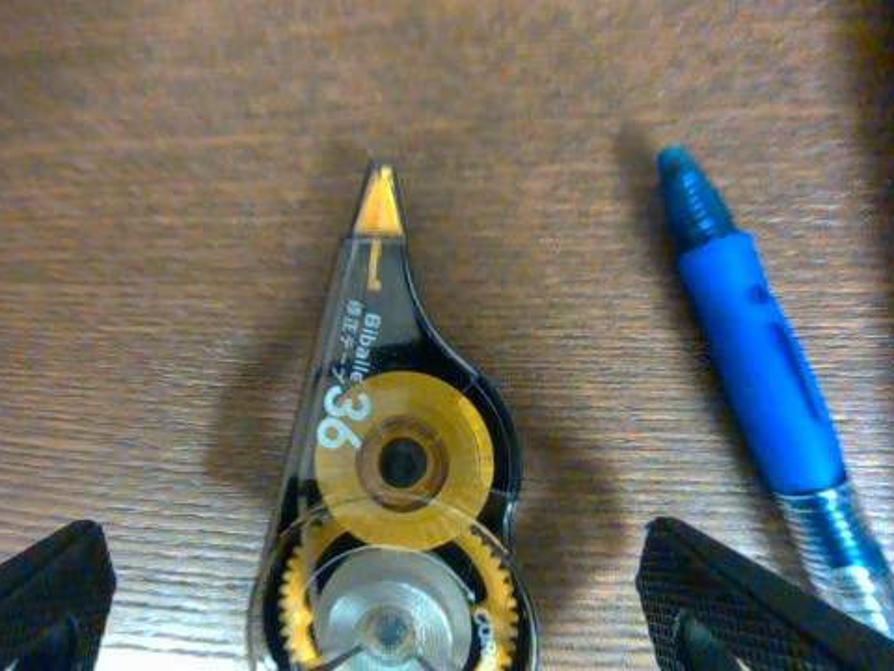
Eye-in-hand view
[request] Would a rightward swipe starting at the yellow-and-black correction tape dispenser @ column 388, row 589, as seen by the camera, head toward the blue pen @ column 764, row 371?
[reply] Yes
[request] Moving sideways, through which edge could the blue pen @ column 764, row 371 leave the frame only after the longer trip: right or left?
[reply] Left
